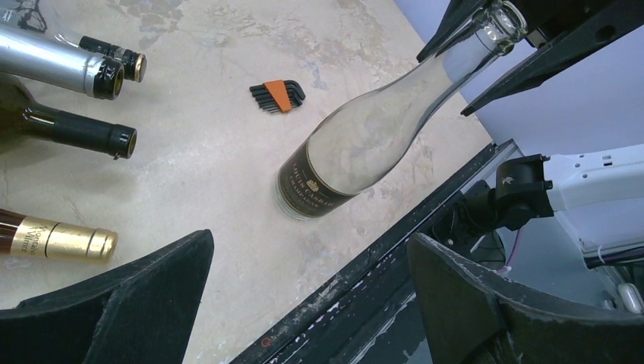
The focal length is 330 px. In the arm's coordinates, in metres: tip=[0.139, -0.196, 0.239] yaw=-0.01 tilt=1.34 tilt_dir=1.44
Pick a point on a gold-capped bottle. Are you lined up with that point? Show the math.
Gold-capped bottle: pixel (34, 236)
Spot straight below the gripper: (213, 300)
Gap right in the image ≈ -0.146 m
Gap up in the image ≈ 0.030 m
Image right, in the arm's axes = (cos(yaw), sin(yaw)) = (cos(-0.01), sin(-0.01)) = (1.000, -0.010)
Image up, in the arm's axes = (-sin(yaw), cos(yaw)) = (0.010, 1.000)
Move = gap right × image right + gap up × image up = -0.146 × (1.000, -0.010) + 0.030 × (0.010, 1.000) = (-0.146, 0.031) m
Target = tip + move = (0.139, -0.196) + (-0.146, 0.031) = (-0.007, -0.165) m
Length of the move = √((-0.146)² + 0.031²) = 0.149 m
Lined up (within 0.02 m)? 0.149 ≥ 0.02, so no
